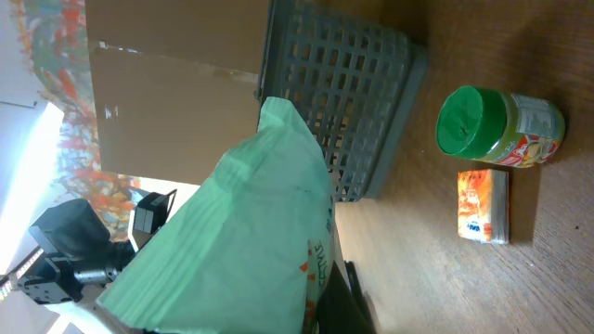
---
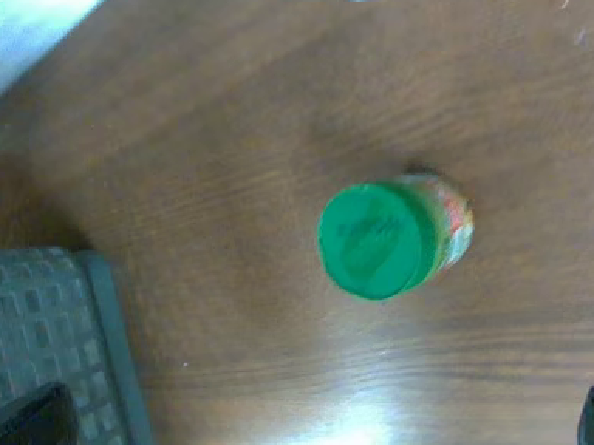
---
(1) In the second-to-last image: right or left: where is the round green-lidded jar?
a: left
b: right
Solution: b
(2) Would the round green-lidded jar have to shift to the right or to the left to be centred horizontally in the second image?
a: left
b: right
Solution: a
